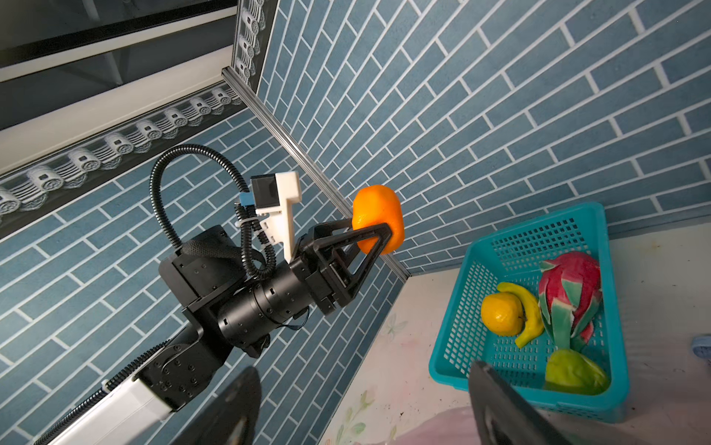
Quick one: fingertip distance to the dragon fruit at (568, 286)?
Around 44.0 cm, I'd say.
Tell the distance of the fingers tips to the orange at (376, 203).
The fingertips are 19.0 cm from the orange at (376, 203).
The gripper needs to line up with the green fruit at (574, 374); what side-to-side move does that take?
Around 27.1 cm to the right.
What's the remaining forward stroke to the green fruit at (574, 374)?
14.2 cm along the approach axis.
